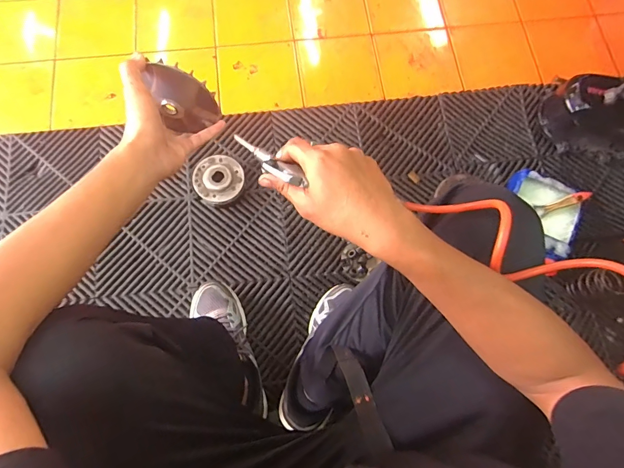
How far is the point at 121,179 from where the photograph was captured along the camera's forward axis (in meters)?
0.35

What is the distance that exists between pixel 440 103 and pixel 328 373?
678mm

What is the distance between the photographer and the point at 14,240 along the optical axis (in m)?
0.28

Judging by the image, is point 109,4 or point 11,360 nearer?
point 11,360

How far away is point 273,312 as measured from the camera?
0.76 metres

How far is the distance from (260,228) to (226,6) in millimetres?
596

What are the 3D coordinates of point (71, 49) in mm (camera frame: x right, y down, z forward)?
(-603, -462, 883)

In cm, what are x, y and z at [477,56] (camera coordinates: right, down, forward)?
(40.9, -44.4, 97.2)

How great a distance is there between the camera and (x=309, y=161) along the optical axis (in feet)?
1.15

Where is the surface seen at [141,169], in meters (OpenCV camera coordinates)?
(-0.175, -0.066, 0.367)

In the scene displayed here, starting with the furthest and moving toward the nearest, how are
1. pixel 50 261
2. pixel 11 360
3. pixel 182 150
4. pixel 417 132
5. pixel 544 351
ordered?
pixel 417 132 → pixel 182 150 → pixel 544 351 → pixel 50 261 → pixel 11 360

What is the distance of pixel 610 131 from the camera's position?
82.7cm

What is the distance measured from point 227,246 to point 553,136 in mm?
774

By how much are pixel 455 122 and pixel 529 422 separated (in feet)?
2.29

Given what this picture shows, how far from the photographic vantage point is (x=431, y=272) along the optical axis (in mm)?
346

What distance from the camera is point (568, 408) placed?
334mm

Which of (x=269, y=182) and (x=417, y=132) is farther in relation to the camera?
(x=417, y=132)

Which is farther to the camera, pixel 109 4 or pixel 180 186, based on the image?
pixel 109 4

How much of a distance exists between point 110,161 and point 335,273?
53.0 cm

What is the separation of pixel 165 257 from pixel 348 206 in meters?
0.55

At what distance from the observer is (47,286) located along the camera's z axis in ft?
0.95

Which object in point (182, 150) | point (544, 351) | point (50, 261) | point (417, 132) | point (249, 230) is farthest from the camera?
point (417, 132)

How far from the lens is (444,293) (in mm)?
356
